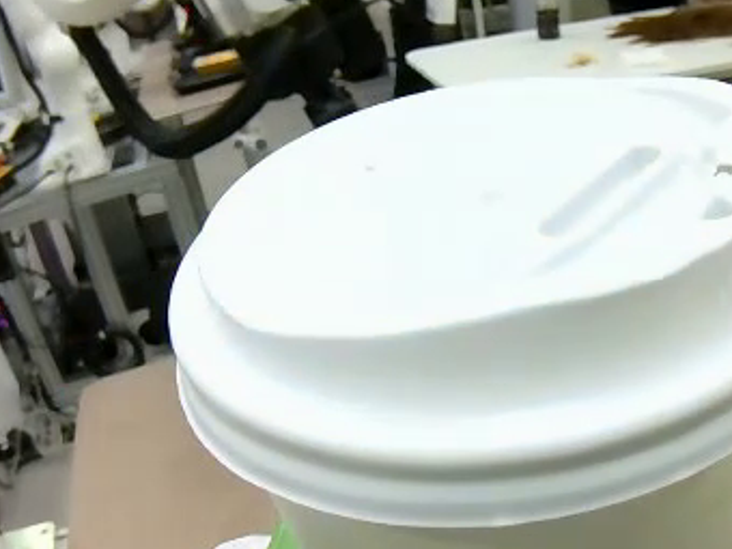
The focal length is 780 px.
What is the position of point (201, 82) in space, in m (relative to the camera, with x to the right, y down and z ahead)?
(-0.449, -0.505, 2.032)

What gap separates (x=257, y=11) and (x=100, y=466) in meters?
0.521

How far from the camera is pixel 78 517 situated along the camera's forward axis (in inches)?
28.36

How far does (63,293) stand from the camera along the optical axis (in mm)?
2429

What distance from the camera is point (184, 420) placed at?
0.826 meters

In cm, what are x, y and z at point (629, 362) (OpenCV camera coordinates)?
(2.3, 0.8, 6.5)

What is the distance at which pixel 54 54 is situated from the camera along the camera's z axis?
1883 millimetres

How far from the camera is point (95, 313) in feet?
8.146

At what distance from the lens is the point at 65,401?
2.448m

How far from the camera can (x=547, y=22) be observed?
6.270 feet

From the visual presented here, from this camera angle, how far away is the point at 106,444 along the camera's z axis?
2.669 ft

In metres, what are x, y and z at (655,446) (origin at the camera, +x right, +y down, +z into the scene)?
(0.025, 0.015, 0.065)

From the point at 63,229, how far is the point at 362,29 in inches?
87.82

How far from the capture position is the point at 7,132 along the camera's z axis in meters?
2.505
